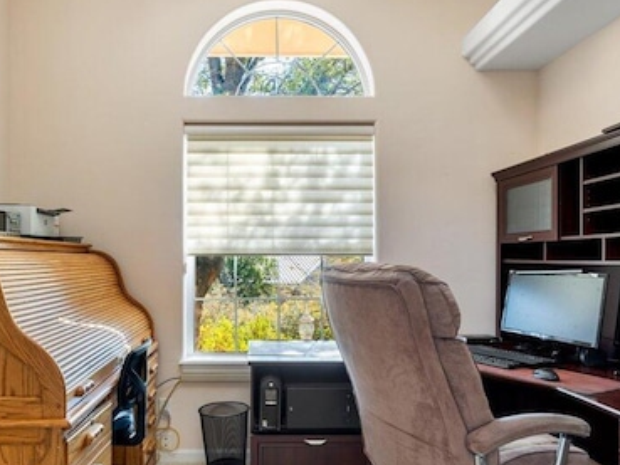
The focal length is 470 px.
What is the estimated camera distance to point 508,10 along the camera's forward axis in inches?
111

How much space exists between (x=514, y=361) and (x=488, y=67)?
198 cm

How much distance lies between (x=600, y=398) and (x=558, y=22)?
78.1 inches

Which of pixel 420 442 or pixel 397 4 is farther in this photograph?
pixel 397 4

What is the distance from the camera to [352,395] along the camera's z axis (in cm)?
246

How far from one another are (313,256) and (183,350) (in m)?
1.08

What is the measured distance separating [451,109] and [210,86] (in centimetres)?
164

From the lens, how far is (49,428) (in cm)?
133

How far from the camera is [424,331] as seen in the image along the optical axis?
152cm

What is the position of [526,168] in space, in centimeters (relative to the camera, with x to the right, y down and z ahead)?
(124, -36, 294)

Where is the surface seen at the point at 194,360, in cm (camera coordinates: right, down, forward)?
(-77, 85, 296)

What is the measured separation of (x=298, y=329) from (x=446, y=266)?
109 centimetres

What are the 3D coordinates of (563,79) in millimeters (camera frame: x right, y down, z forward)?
(1534, -926, 3191)

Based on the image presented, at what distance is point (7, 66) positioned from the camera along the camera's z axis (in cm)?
293

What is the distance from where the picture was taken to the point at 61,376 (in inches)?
53.2

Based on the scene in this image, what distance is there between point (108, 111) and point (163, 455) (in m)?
2.30

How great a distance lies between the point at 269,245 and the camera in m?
3.13

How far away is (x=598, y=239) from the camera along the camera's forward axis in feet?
8.12

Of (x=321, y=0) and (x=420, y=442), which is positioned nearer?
(x=420, y=442)

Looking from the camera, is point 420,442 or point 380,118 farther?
point 380,118

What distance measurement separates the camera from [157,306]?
2.98 m
